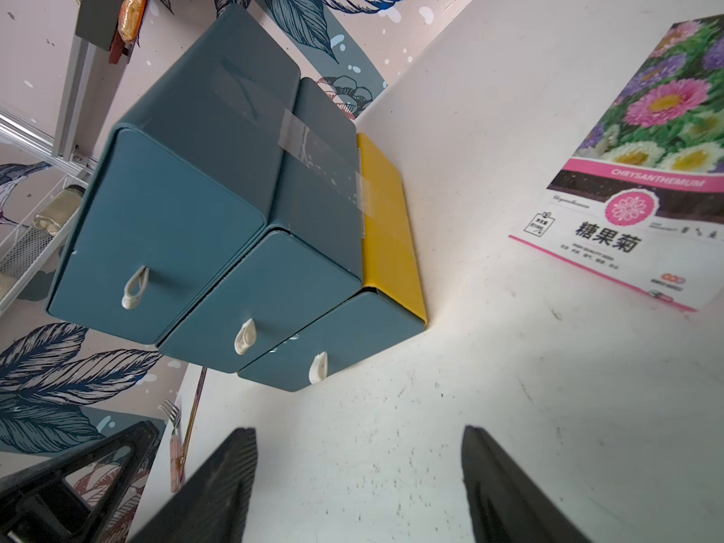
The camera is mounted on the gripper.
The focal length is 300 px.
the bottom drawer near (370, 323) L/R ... Right
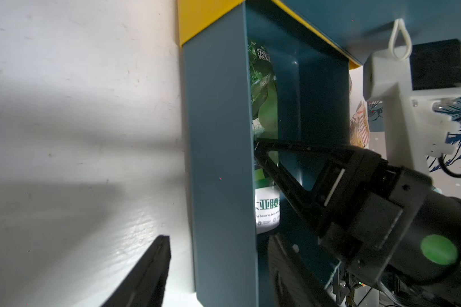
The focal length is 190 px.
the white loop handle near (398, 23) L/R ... Right
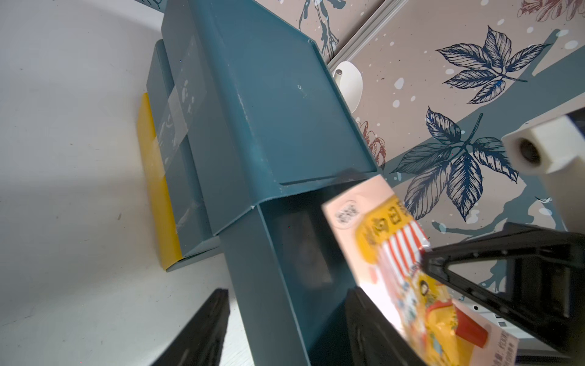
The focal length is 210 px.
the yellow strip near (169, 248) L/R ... Left
